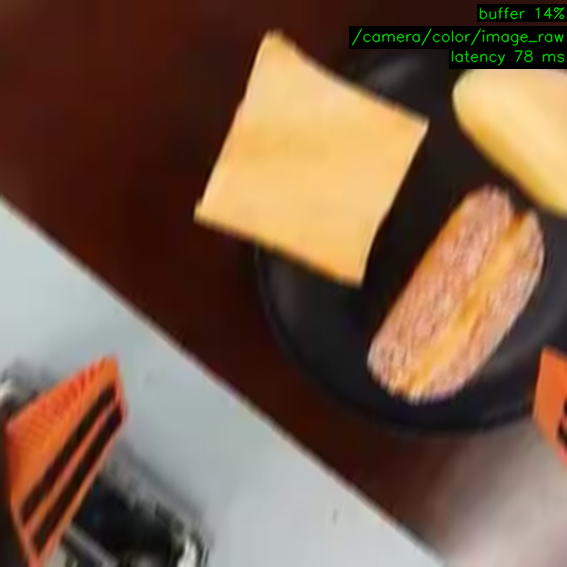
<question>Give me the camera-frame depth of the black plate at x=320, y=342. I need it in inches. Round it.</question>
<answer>Maybe 13 inches.</answer>
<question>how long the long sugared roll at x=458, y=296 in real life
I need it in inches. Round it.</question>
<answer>Somewhere around 5 inches.</answer>
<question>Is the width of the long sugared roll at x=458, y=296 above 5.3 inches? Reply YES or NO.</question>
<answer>NO</answer>
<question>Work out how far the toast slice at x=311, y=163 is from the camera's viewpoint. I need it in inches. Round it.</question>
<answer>About 12 inches from the camera.</answer>
